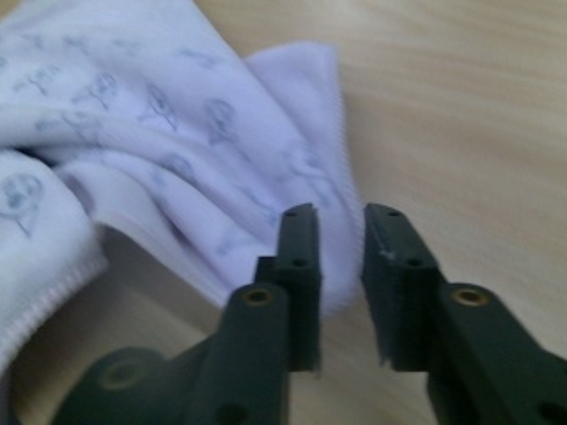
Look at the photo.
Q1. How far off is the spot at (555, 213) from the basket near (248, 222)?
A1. No basket visible.

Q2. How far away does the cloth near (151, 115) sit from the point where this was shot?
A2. ~190 mm.

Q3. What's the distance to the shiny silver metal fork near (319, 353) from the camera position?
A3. Shiny silver metal fork not visible.

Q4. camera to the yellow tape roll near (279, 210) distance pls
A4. Not visible.

